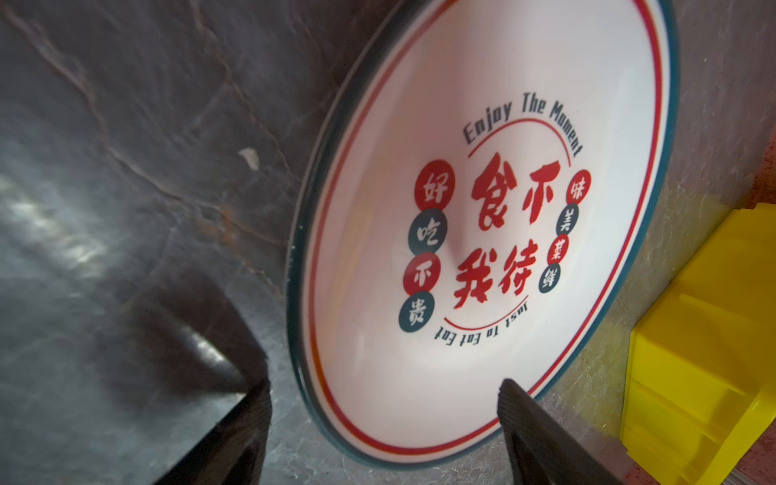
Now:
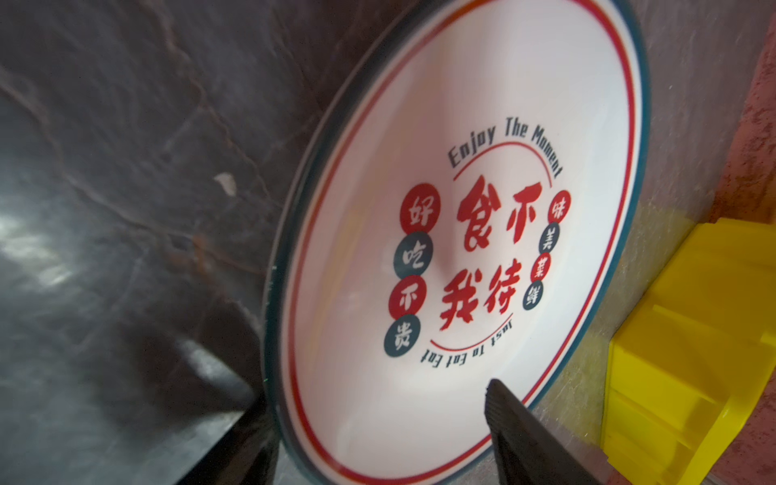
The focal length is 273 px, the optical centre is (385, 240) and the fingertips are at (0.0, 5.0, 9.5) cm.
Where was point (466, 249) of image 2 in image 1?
[480, 228]
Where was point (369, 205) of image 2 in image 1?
[383, 180]
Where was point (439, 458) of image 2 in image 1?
[451, 433]
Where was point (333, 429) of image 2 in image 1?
[351, 396]
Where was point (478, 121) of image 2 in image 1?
[494, 96]
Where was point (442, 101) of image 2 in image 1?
[457, 75]
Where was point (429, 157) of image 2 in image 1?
[443, 133]
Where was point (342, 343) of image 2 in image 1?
[358, 314]
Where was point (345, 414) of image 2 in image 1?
[362, 384]
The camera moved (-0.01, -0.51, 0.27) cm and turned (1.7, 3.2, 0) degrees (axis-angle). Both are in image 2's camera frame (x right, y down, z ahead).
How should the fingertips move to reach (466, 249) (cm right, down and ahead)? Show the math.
Match in image 1: (480, 228)
Lens distortion: small, but non-square pixels can throw off triangulation
Estimated depth ≈ 11.7 cm
Right of the camera = (x - centre x) × depth / focal length = (466 - 385) × 11.7 / 273 = 3.5 cm
Down from the camera = (y - centre y) × depth / focal length = (249 - 240) × 11.7 / 273 = 0.4 cm
From the fingertips = (right, down, depth) - fingertips = (3.5, 0.4, 11.7) - (0.0, 5.0, 9.5) = (3.5, -4.6, 2.2) cm
Would closing now pinch that exact spot? no
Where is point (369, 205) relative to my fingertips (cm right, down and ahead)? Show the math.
Match in image 1: (383, 180)
Lens distortion: small, but non-square pixels can throw off triangulation
Estimated depth ≈ 8.4 cm
Right of the camera = (x - centre x) × depth / focal length = (369 - 385) × 8.4 / 273 = -0.5 cm
Down from the camera = (y - centre y) × depth / focal length = (205 - 240) × 8.4 / 273 = -1.1 cm
From the fingertips = (right, down, depth) - fingertips = (-0.5, -1.1, 8.4) - (0.0, 5.0, 9.5) = (-0.5, -6.1, -1.1) cm
Would closing now pinch that exact spot? no
